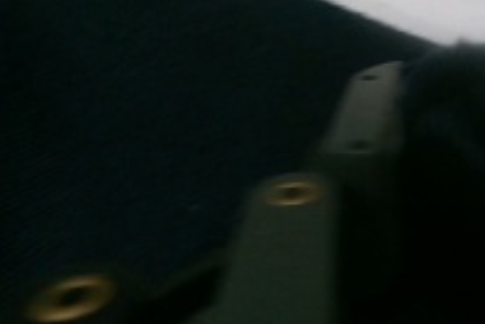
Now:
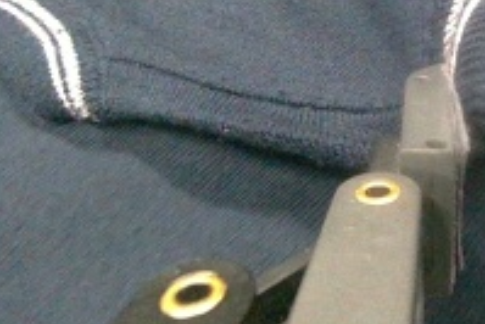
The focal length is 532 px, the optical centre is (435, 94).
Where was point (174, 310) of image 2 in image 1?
on the gripper
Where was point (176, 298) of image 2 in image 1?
on the gripper
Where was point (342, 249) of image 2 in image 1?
on the gripper
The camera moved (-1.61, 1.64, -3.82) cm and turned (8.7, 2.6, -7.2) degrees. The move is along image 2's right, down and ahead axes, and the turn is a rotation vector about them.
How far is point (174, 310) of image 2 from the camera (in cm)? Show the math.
Same point in image 1: it moves with the camera, so can't triangulate
Depth by eye ≈ 5.6 cm
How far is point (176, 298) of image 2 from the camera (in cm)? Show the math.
Same point in image 1: it moves with the camera, so can't triangulate
Depth by eye ≈ 5.8 cm
